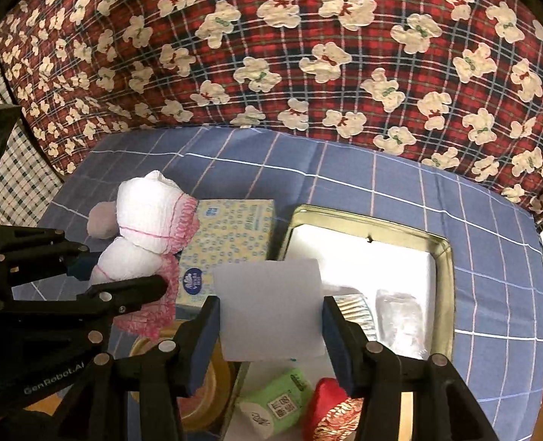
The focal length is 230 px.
Operator: What's the 3D distance the point at (x=232, y=275) to the point at (x=382, y=187)?
a) 4.8 centimeters b) 8.8 centimeters c) 30.0 centimeters d) 16.3 centimeters
Robot: c) 30.0 centimeters
Operator: What's the 3D distance the point at (x=87, y=302) to the point at (x=324, y=137)?
a) 196.1 centimeters b) 19.9 centimeters c) 91.5 centimeters d) 42.7 centimeters
Robot: d) 42.7 centimeters
Operator: What's the 3D distance the point at (x=270, y=408) to the point at (x=347, y=105)?
a) 21.3 centimeters b) 10.9 centimeters c) 41.8 centimeters d) 81.7 centimeters
Robot: c) 41.8 centimeters
Operator: How far off is the point at (x=232, y=275) from whoever took this picture?
a) 5.6 centimeters b) 11.7 centimeters
Robot: b) 11.7 centimeters
